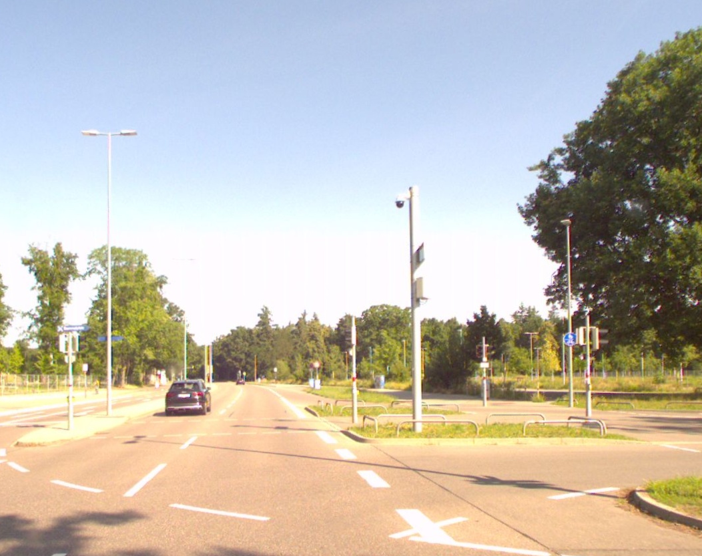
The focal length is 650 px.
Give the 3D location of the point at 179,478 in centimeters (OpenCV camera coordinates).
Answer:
(-264, 299, 929)

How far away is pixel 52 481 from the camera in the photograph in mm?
8968

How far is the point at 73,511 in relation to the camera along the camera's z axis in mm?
6840

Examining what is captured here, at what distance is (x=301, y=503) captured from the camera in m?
7.38

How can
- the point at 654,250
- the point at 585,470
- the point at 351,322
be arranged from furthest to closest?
1. the point at 654,250
2. the point at 351,322
3. the point at 585,470

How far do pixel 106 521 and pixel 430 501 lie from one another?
12.2 ft

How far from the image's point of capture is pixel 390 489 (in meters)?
8.37

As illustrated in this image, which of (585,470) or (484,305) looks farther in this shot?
(484,305)

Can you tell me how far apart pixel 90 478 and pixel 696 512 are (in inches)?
313

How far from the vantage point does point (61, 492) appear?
805cm

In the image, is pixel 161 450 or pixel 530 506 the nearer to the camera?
pixel 530 506

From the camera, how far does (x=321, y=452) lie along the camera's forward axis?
1238cm

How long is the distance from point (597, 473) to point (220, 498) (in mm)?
6023

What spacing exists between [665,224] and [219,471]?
99.0 feet

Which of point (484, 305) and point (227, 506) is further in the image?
point (484, 305)

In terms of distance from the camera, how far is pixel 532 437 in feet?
49.2

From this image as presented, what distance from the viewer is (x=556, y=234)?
41185 mm

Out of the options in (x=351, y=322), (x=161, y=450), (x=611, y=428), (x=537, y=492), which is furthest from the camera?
(x=351, y=322)

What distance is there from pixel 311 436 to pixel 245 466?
5856 millimetres

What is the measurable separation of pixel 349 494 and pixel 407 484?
1.01 m

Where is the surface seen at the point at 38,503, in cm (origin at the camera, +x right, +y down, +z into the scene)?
(-397, 278, 739)

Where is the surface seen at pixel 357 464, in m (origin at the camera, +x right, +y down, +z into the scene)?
(0.05, 3.13, 10.79)

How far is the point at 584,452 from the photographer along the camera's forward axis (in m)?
13.2
